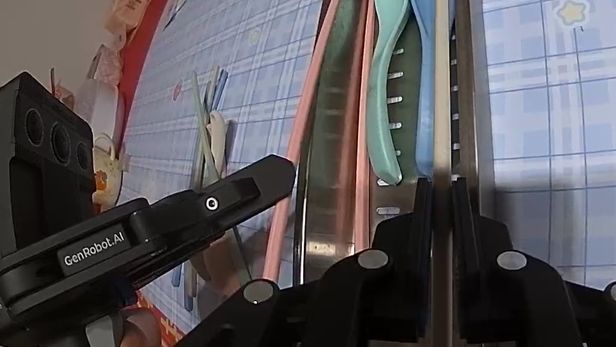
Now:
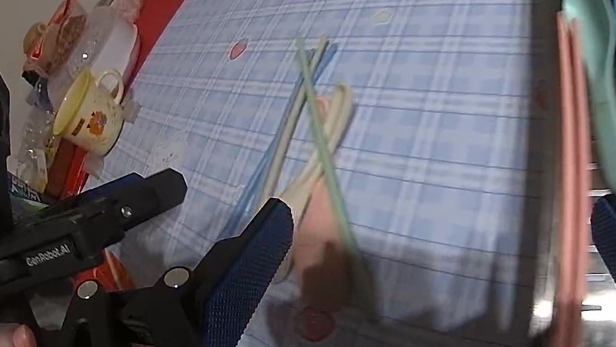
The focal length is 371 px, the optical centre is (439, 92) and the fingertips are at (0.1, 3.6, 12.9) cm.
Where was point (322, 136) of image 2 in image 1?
[210, 157]
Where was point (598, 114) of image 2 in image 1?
[370, 100]
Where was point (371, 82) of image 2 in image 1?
[244, 101]
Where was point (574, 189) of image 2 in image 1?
[348, 184]
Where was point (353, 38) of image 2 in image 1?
[236, 62]
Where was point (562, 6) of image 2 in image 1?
out of view
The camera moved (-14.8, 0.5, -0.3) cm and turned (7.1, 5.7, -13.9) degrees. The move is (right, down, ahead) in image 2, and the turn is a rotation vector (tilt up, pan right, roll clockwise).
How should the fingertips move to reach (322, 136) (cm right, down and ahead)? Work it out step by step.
Same point in image 1: (210, 157)
Lens distortion: too large to triangulate
Estimated depth ~ 23.9 cm
Right of the camera ~ -7.9 cm
Down from the camera ~ 2.9 cm
From the fingertips = (right, down, depth) - fingertips = (-7.9, 2.9, 23.9) - (0.1, 3.6, 12.9) = (-8.0, -0.7, 11.0) cm
Would the fingertips close on that exact spot? no
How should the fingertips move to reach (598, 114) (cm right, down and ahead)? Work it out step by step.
Same point in image 1: (370, 100)
Lens distortion: small
Without the rotation = (370, 100) rotated by (-7.1, -5.7, 13.9) degrees = (325, 125)
Parallax in x = 325 - 598 = -273 px
Pixels from centre = 325 - 439 = -114 px
Depth = (focal length * move right - pixels from centre * move ahead) / parallax = (371 * (-14.8) - (-114) * (-0.3)) / (-273) = (-5490.8 - 34.2) / (-273) = -5525 / (-273) = 20.2 cm
Right of the camera ~ 9.3 cm
Down from the camera ~ 1.3 cm
From the fingertips = (right, down, depth) - fingertips = (9.3, 1.3, 20.2) - (0.1, 3.6, 12.9) = (9.2, -2.3, 7.3) cm
Would the fingertips close on that exact spot? no
